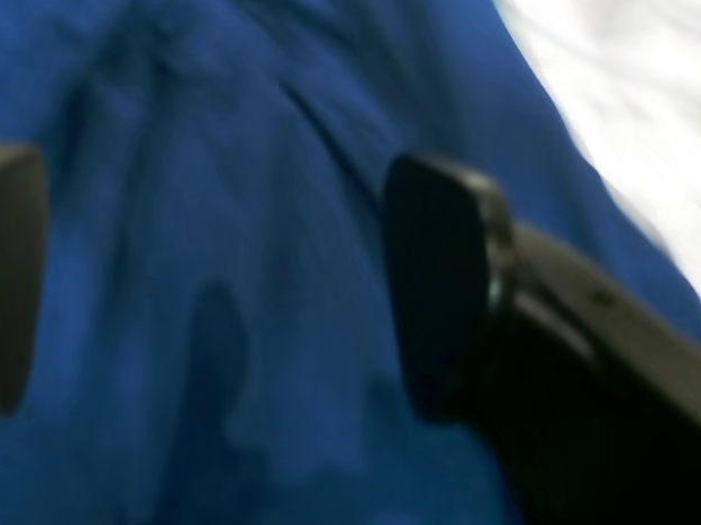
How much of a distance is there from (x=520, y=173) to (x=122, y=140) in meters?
0.139

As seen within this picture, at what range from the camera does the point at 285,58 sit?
21.6cm

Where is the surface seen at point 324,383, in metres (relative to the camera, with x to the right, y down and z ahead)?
(-0.010, 0.042, 0.222)

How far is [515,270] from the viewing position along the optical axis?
8.1cm

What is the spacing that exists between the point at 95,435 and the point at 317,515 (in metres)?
0.089

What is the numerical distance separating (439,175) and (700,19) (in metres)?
0.162

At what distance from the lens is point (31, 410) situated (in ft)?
0.755

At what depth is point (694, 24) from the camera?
21.2 centimetres

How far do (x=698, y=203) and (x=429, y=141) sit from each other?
80 millimetres

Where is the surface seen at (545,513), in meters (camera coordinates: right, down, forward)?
(0.022, 0.030, 0.081)

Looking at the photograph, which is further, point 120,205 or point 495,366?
point 120,205

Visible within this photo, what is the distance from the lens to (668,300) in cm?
21.1

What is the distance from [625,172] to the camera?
0.216 metres

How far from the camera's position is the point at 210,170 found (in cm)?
22.1

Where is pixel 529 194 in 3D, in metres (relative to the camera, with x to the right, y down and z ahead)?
(0.053, -0.022, 0.212)

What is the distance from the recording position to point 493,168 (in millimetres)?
212

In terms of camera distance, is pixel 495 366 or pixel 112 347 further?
pixel 112 347

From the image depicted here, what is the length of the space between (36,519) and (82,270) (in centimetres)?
10.4

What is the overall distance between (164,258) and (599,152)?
0.149m

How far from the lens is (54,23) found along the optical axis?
0.223 meters

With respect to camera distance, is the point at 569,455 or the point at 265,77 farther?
the point at 265,77
